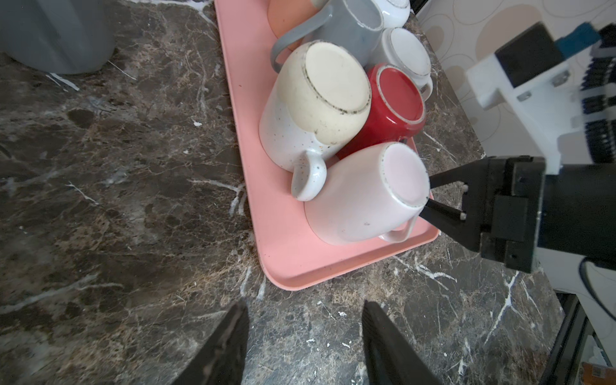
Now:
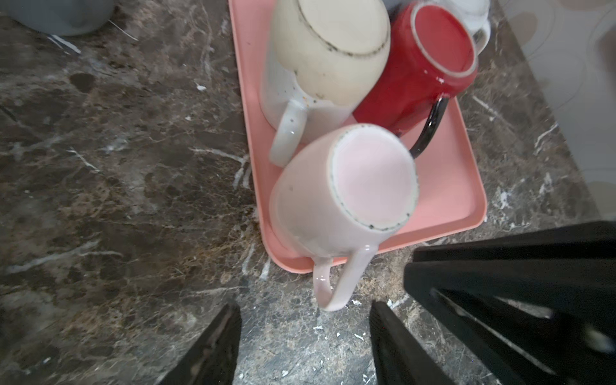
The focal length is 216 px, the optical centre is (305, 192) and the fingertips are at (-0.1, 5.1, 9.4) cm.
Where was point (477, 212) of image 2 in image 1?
[434, 227]
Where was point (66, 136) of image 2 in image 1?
[64, 171]
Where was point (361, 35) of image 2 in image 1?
[353, 97]
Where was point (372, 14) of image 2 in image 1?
[358, 81]
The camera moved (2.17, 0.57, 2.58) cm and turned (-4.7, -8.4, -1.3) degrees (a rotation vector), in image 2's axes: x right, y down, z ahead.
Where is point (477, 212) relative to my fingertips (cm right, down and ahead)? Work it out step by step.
Match in image 1: (434, 227)
Lens distortion: small
Corrected for the turn = (434, 227) rotated by (4.7, 8.4, 1.3) degrees = (479, 215)
Shift in y = 215 - 212 = 3 px, too small to triangulate
Depth ≈ 25.6 cm
Right of the camera ≈ 20.5 cm
Down from the camera ≈ 2.2 cm
Offset = (right, down, depth) - fingertips = (20.5, 2.2, 25.6) - (-0.1, 5.1, 9.4) = (20.6, -2.9, 16.2) cm
Is that point where the fingertips would close? no
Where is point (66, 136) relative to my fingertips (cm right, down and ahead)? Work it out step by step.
Match in image 1: (64, 171)
Lens distortion: small
Corrected for the turn = (64, 171) rotated by (4.7, 8.4, 1.3) degrees = (124, 152)
Shift in x = 124 - 66 = 58 px
Pixels from centre = 124 - 305 = -181 px
Depth = (focal length × move right - pixels from centre × move ahead) / shift = (216 × 2.17 - (-181) × 2.58) / 58 = (468.72 - (-466.98)) / 58 = 935.7 / 58 = 16.1 cm
Right of the camera ≈ -17.9 cm
Down from the camera ≈ -3.9 cm
Offset = (right, down, depth) - fingertips = (-17.9, -3.9, 16.1) - (-0.1, 5.1, 9.4) = (-17.8, -9.0, 6.7) cm
Is that point where the fingertips would close? no
